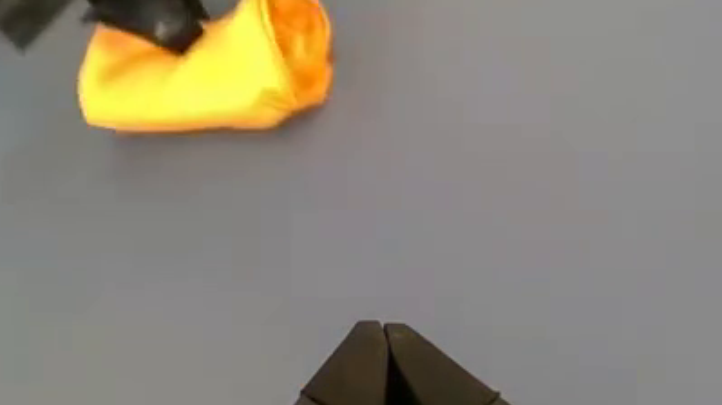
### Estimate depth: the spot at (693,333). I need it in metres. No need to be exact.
0.22m

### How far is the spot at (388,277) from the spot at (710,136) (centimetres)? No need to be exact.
15cm

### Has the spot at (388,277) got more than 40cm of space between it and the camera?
no

